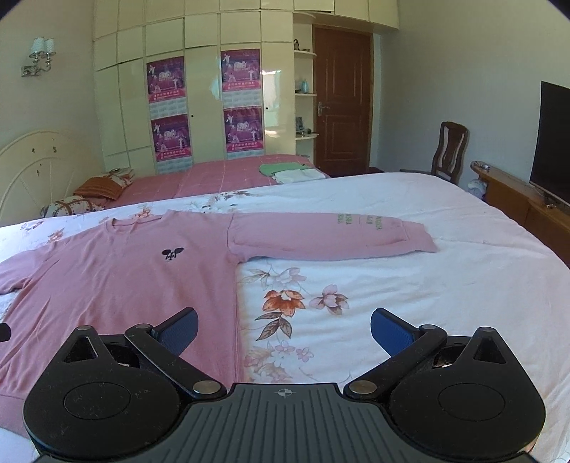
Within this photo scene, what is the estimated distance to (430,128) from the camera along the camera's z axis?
2.250 meters

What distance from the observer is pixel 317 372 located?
0.245 m

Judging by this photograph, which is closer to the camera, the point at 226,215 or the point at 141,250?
the point at 141,250

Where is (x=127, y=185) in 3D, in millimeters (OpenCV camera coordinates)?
(-1276, -492, 1821)

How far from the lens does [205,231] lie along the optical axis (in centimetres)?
49.2

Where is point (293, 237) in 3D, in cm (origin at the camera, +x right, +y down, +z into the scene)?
(1.2, -1.8, 46.8)

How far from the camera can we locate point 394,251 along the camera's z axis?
41.9cm

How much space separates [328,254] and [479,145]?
2203 millimetres

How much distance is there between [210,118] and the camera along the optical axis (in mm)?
2297

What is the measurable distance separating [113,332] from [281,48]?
8.938 ft

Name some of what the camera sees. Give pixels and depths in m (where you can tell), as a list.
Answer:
- wooden chair (449, 153): 2.001 m
- TV (552, 142)
- bedspread (410, 271): 0.375 m

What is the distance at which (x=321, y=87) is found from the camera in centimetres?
274.7

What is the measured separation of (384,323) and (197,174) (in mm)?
1875

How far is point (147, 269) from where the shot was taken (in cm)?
39.3

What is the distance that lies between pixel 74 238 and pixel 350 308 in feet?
2.048

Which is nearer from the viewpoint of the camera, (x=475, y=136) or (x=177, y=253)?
(x=177, y=253)

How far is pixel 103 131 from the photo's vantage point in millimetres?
2016

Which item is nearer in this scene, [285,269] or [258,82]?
[285,269]
